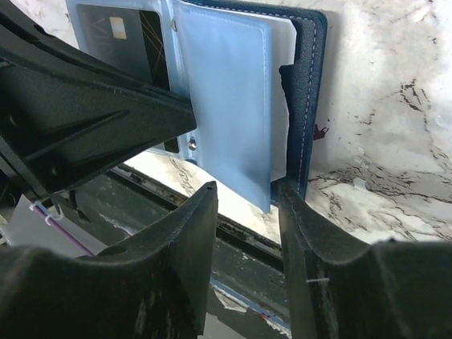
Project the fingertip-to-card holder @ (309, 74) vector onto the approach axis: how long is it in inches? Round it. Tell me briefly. Roughly 1 inch.
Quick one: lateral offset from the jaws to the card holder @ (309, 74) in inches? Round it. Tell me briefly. Roughly 1 inch right for the card holder @ (309, 74).
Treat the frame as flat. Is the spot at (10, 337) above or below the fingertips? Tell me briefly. The spot at (10, 337) appears below the fingertips in the frame.
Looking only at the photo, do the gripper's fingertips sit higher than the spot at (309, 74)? No.
